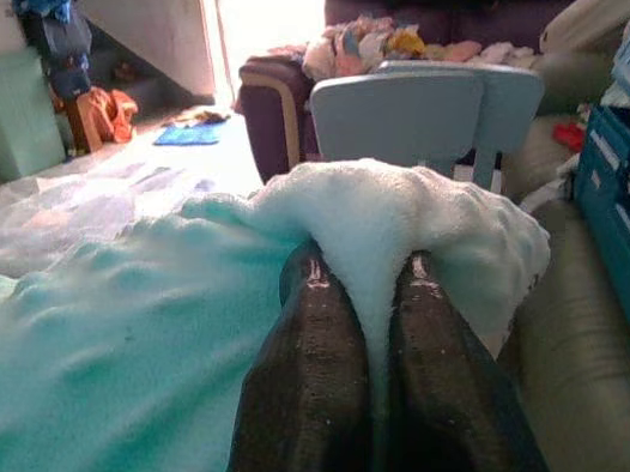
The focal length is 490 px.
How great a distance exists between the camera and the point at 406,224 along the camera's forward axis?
0.08 m

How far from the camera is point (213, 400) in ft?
0.30

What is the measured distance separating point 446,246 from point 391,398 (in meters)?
0.04

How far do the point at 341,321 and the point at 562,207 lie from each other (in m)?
1.02

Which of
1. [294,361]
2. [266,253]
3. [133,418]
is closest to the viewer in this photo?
[294,361]

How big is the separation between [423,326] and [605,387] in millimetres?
638

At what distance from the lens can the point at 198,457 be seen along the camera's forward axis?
8.4 centimetres

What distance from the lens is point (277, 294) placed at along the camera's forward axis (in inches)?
4.21

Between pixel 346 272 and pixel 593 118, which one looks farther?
pixel 593 118

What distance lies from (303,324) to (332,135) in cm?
102.0

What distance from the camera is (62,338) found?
4.01 inches

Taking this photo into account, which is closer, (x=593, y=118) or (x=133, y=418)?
(x=133, y=418)

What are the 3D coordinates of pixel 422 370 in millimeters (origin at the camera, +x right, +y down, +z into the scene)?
(14, 17, 62)

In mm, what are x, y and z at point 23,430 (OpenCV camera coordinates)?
(-52, 35, 88)

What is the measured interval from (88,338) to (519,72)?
1.13 m

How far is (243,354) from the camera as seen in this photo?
98 mm

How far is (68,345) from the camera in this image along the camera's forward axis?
0.327 feet

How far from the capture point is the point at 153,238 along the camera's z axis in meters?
0.13

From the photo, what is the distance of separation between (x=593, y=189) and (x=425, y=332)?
0.91 meters

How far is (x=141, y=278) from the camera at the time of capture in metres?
0.12

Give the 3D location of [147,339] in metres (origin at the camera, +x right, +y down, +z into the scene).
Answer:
(-0.034, 0.021, 0.099)

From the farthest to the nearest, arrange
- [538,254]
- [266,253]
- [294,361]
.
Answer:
1. [538,254]
2. [266,253]
3. [294,361]
